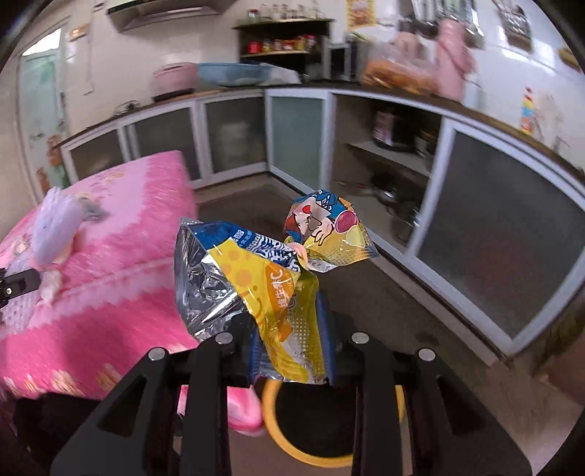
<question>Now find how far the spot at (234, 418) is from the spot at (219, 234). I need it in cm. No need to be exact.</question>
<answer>32 centimetres</answer>
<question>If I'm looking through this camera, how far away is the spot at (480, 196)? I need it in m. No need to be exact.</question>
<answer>0.47 metres</answer>
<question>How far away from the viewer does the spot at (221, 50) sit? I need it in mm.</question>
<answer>1315 millimetres</answer>
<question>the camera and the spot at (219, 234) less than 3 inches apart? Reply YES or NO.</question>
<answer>NO</answer>
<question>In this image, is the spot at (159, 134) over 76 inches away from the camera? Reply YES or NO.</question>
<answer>NO</answer>
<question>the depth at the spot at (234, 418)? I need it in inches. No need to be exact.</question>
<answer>10 inches</answer>
